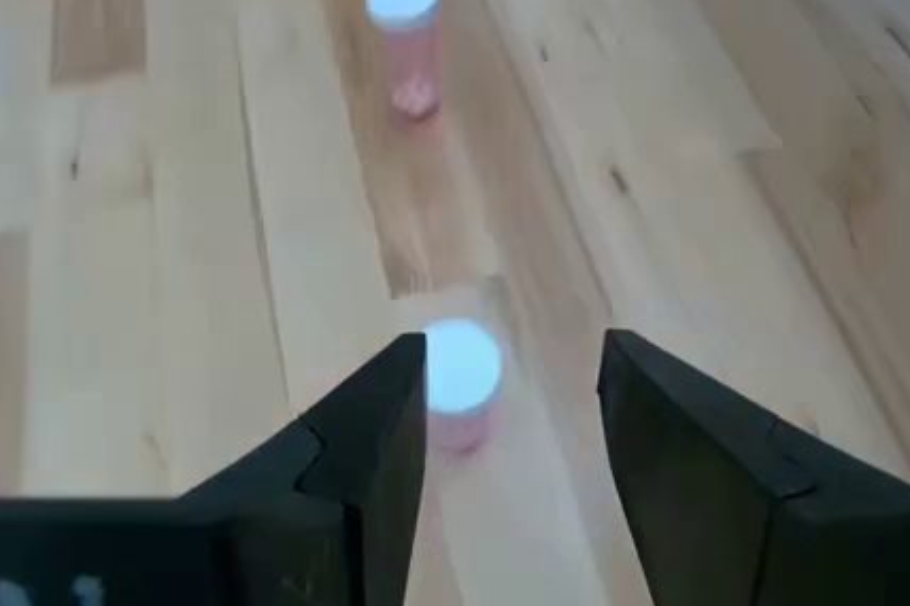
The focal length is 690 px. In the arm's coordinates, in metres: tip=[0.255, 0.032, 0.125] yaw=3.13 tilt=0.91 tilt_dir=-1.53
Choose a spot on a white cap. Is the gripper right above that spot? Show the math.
White cap: pixel (460, 379)
Spot straight below the gripper: (511, 517)
Error right in the picture ~ -0.013 m
Error up in the picture ~ 0.025 m
Picture right, in the arm's axes = (cos(yaw), sin(yaw)) = (cos(3.13), sin(3.13)) = (-1.000, 0.012)
Picture up, in the arm's axes = (-sin(yaw), cos(yaw)) = (-0.012, -1.000)
Move = error right * picture right + error up * picture up = -0.013 * (-1.000, 0.012) + 0.025 * (-0.012, -1.000) = (0.013, -0.025) m
Goal = tip + move = (0.255, 0.032) + (0.013, -0.025) = (0.268, 0.007) m
Distance to move = sqrt(0.013**2 + (-0.025)**2) = 0.028 m
Lined up (within 0.02 m)? 0.028 >= 0.02, so no
